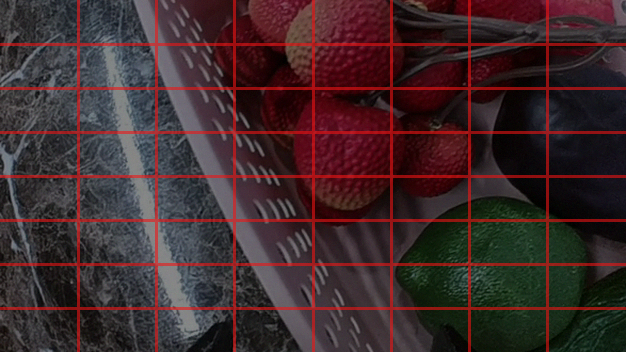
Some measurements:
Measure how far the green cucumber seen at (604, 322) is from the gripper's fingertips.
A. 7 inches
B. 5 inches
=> B. 5 inches
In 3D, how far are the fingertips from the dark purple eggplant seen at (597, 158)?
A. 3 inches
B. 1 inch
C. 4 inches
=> C. 4 inches
